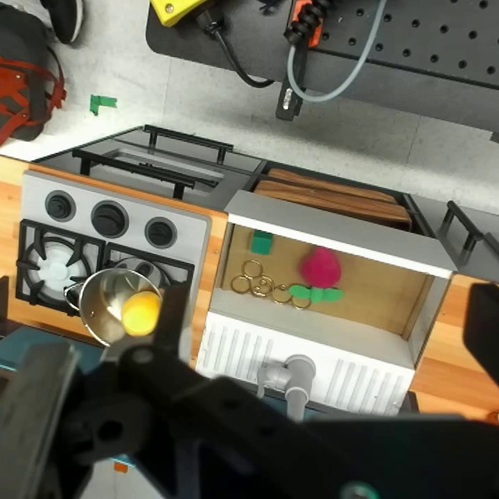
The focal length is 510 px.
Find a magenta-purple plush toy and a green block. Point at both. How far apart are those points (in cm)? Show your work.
Magenta-purple plush toy: pixel (321, 269), depth ≈ 83.3 cm
Green block: pixel (263, 238), depth ≈ 83.2 cm
Difference in the image plane ≈ 10.8 cm
Depth difference = 83.3 - 83.2 = 0.1 cm
Straight-line distance = sqrt(difference in the image plane^2 + depth difference^2) = sqrt(10.8^2 + 0.1^2) = 10.8 cm
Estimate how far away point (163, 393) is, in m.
0.099
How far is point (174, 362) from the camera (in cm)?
11.2
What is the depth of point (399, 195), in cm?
122.3
